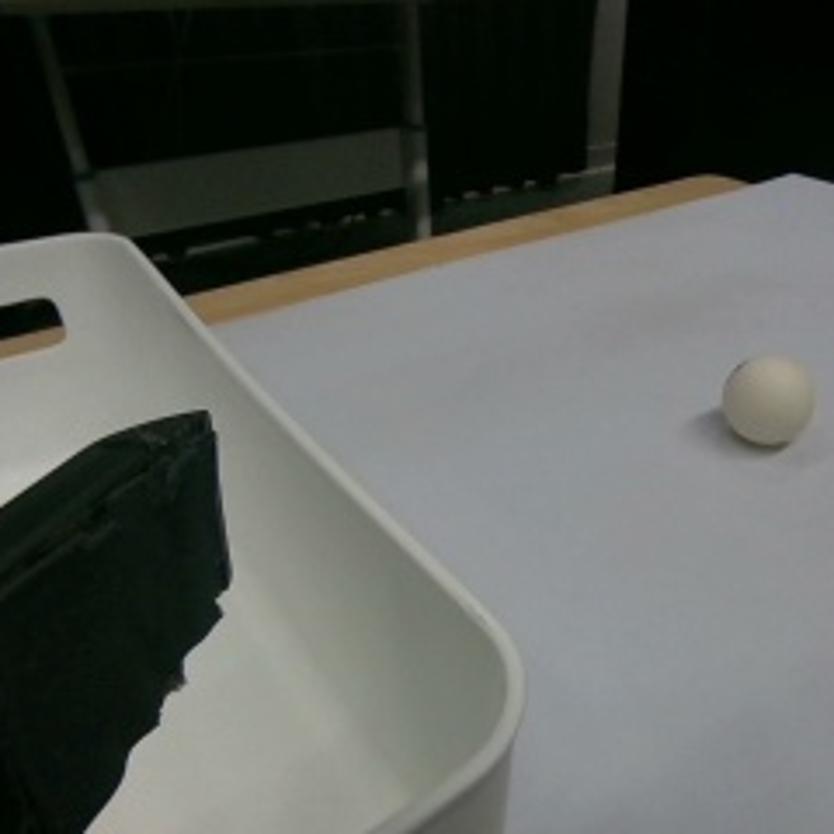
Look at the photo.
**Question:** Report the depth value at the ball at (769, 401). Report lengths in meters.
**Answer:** The ball at (769, 401) sits about 0.323 meters away.

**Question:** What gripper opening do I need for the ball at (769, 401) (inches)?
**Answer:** Best guess: 1.6 inches.

